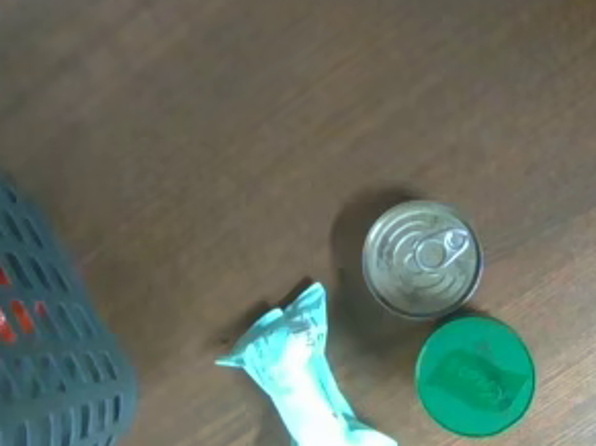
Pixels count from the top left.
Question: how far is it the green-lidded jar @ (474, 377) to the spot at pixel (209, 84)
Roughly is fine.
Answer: Around 0.28m.

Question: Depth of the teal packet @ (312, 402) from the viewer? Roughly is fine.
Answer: It's roughly 0.41m from the lens.

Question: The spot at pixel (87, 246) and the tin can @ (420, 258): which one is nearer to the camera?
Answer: The tin can @ (420, 258) is nearer.

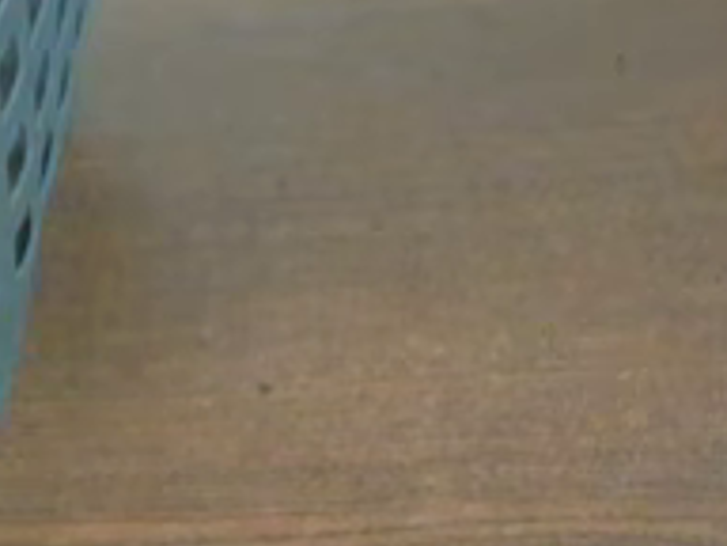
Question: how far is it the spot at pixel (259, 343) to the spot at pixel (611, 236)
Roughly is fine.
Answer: Around 0.12m.

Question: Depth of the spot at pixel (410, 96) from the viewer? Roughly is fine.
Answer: It's roughly 0.44m from the lens.

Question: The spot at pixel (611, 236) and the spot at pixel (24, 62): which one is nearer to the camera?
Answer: The spot at pixel (24, 62) is nearer.

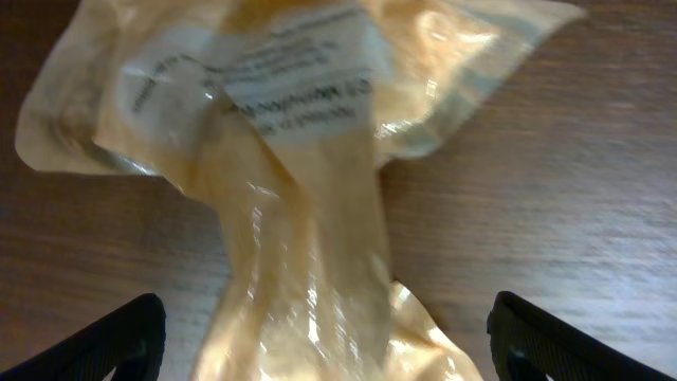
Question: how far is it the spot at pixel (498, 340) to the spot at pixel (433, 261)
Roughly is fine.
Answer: Around 0.04m.

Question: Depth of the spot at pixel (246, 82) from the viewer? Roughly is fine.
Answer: It's roughly 0.10m from the lens.

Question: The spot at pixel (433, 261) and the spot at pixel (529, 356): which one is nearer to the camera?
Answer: The spot at pixel (529, 356) is nearer.

